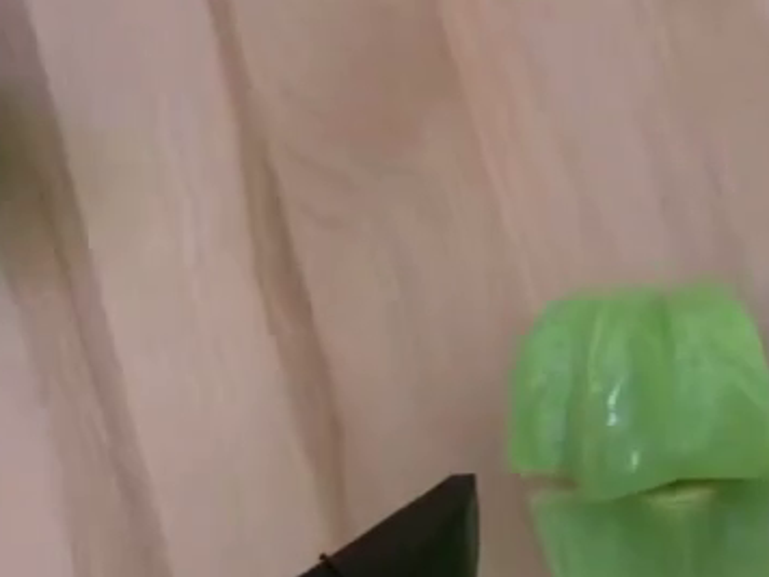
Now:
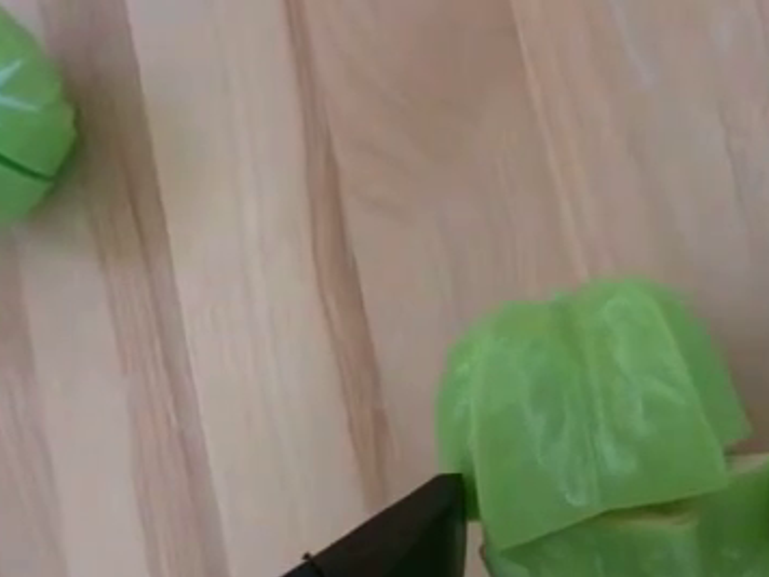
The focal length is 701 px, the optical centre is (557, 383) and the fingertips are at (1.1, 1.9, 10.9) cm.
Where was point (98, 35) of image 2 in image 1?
out of view
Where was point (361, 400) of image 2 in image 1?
[315, 411]
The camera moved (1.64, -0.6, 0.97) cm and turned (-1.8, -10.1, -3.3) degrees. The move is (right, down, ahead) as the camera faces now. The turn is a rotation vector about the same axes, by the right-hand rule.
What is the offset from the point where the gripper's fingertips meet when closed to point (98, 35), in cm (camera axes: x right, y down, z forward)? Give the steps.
In image 1: out of view, so can't triangulate
Depth ≈ 16.9 cm
Right of the camera ≈ -11.2 cm
Down from the camera ≈ -8.5 cm
Offset = (right, down, depth) - fingertips = (-11.2, -8.5, 16.9) - (1.1, 1.9, 10.9) = (-12.3, -10.4, 6.0) cm
If I closed now, would that point be between the fingertips? no
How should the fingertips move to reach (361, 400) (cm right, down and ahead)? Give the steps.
In image 1: (315, 411)
Lens distortion: small
Without the rotation = (315, 411) rotated by (1.8, 10.1, 3.3) degrees = (446, 378)
Disparity in x = 446 - 361 = 85 px
Pixels from centre = 446 - 557 = -111 px
Depth = (focal length * move right - pixels from centre * move ahead) / disparity = (701 * 1.64 - (-111) * 0.97) / 85 = (1149.64 - (-107.67)) / 85 = 1257.31 / 85 = 14.8 cm
Right of the camera = (x - centre x) * depth / focal length = (361 - 557) * 14.8 / 701 = -4.1 cm
Down from the camera = (y - centre y) * depth / focal length = (400 - 383) * 14.8 / 701 = 0.4 cm
Offset = (right, down, depth) - fingertips = (-4.1, 0.4, 14.8) - (1.1, 1.9, 10.9) = (-5.2, -1.5, 3.9) cm
If I closed now, would that point be between the fingertips? no
